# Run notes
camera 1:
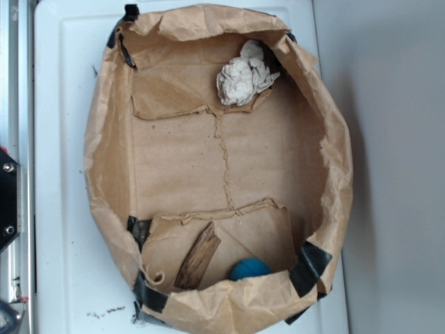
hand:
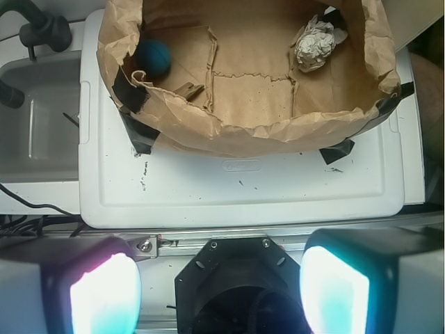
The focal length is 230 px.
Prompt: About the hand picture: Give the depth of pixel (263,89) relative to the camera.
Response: 285mm

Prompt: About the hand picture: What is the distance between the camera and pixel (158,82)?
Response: 280mm

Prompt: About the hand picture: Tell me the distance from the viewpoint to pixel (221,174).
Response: 276mm

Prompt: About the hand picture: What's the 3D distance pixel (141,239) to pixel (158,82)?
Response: 191mm

